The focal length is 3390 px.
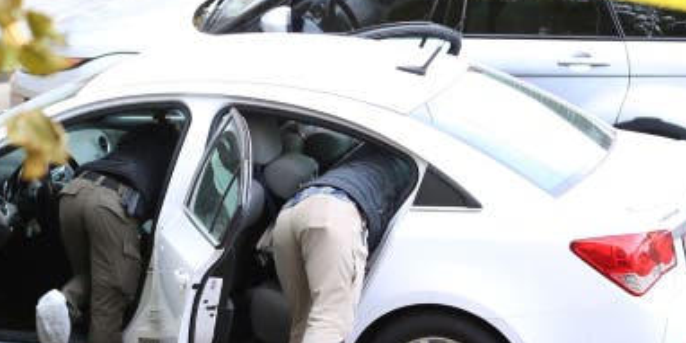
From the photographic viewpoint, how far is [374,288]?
12.3 metres

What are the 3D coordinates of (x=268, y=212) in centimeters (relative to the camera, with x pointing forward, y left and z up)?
(1329, 29, -16)

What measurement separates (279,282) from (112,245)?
908 millimetres

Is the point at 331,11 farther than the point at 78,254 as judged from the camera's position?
Yes

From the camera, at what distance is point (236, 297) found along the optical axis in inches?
526

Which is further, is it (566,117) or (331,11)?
(331,11)

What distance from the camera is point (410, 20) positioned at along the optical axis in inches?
687

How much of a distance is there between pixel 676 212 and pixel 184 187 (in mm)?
1819

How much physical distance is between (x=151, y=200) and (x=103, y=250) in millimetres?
370

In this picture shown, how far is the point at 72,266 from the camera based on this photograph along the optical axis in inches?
543

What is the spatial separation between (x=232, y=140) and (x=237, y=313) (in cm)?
84

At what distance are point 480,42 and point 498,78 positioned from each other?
287cm

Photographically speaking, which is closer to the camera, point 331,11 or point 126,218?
point 126,218

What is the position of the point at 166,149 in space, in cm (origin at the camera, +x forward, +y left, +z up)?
(1331, 69, 8)

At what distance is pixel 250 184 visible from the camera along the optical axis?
1264 centimetres

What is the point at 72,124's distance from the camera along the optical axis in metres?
13.2

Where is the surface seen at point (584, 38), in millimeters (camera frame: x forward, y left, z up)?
(16746, -1191, 655)

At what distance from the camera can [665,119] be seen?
1633 cm

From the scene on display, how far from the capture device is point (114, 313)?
12.6 meters

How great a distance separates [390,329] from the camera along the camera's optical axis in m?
12.4

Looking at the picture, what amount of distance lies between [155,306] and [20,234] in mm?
1735
